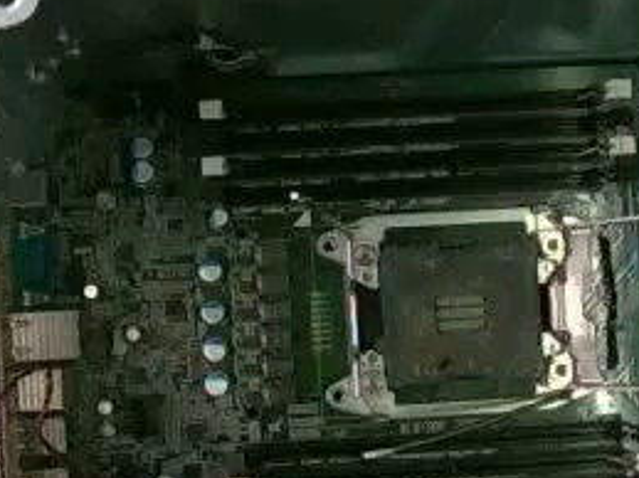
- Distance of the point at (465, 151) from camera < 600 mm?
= yes
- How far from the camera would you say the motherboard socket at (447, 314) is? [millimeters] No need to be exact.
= 365
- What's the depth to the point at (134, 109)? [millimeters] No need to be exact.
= 362
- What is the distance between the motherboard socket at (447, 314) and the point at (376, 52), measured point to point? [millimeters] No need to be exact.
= 99
